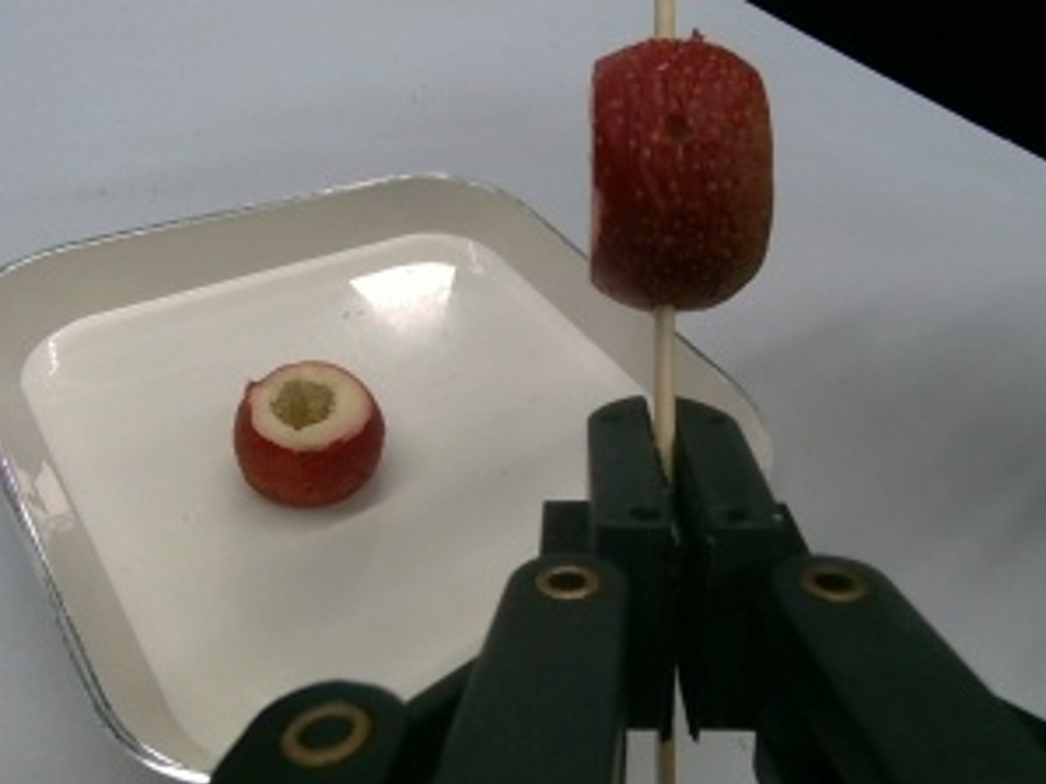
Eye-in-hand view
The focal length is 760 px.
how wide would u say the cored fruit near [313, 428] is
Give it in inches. 1.1in
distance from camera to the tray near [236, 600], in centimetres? 14.9cm
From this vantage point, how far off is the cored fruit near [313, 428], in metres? 0.157m
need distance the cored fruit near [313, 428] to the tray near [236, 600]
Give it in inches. 1.4in
